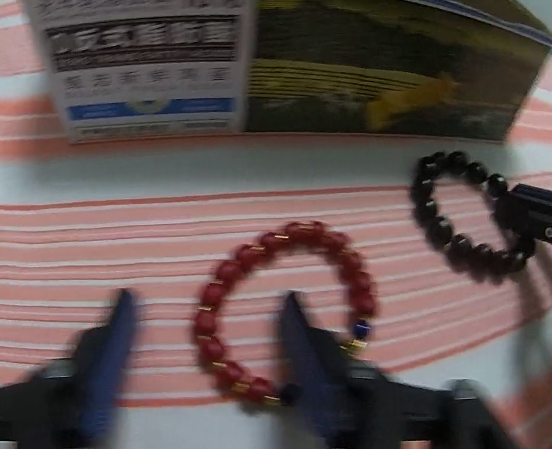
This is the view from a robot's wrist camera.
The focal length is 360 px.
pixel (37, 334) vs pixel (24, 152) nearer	pixel (37, 334)
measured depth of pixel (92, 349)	8.0cm
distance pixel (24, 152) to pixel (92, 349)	12.2cm
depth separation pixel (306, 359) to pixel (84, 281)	2.7cm
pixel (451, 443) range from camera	6.3cm
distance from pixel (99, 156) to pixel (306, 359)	12.8cm
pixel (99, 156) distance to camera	15.2cm
